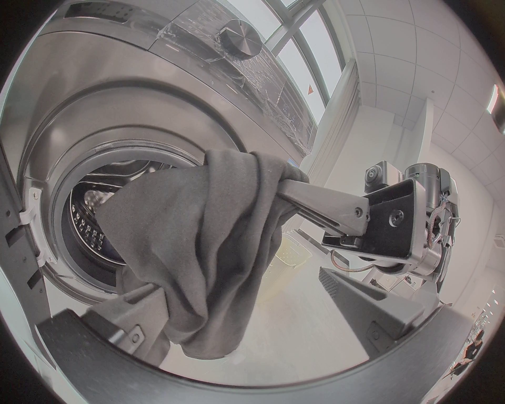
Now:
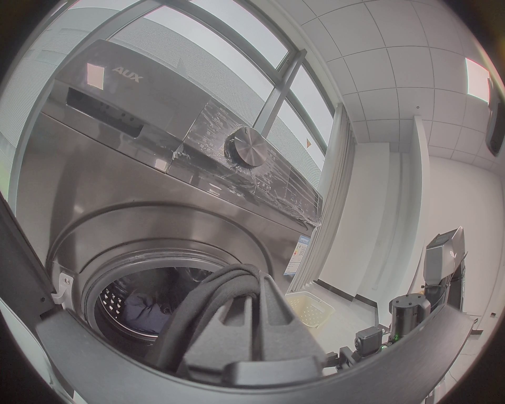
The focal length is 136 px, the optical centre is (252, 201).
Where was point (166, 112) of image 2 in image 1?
out of view
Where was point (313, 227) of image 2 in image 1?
[304, 155]
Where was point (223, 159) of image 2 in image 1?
[211, 42]
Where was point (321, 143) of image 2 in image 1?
[324, 93]
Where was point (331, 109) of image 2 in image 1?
[341, 62]
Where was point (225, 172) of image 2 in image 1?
[212, 56]
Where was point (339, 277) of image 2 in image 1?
[319, 230]
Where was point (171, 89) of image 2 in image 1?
out of view
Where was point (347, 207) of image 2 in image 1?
[337, 165]
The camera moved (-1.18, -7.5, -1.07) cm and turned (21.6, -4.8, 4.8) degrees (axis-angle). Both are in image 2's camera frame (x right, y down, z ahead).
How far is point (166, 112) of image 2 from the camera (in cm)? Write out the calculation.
Same point in image 1: out of view, so can't triangulate
Depth ≈ 11.8 cm
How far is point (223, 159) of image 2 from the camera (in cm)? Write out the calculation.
Same point in image 1: (211, 42)
Lens distortion: too large to triangulate
Depth ≈ 16.7 cm
